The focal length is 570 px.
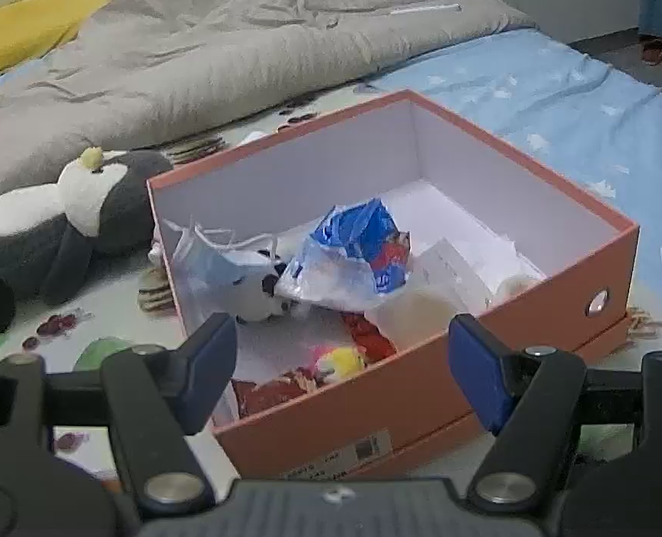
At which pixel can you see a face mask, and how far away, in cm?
(212,253), 41.3 cm

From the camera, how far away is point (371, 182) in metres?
0.644

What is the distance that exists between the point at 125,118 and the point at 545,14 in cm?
179.0

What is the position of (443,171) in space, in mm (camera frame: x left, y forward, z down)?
(-123, 602, -105)

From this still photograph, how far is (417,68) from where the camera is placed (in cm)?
91.8

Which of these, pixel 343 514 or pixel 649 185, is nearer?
pixel 343 514

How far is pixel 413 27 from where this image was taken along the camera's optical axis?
0.975 meters

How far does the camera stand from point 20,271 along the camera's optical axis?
0.562 m

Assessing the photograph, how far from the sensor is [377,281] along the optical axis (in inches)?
18.41

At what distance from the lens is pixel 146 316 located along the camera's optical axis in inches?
22.40

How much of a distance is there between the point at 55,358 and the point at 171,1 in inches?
39.14

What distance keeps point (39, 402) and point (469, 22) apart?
1.098 meters

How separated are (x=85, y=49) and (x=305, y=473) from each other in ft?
3.914

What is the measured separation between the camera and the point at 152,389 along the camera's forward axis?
8.1 centimetres

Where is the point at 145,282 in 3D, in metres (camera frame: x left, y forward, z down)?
(0.207, 0.610, 0.019)

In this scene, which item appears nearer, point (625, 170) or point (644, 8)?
point (625, 170)

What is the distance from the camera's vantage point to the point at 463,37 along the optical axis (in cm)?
98.3

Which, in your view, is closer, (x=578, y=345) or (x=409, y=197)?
(x=578, y=345)
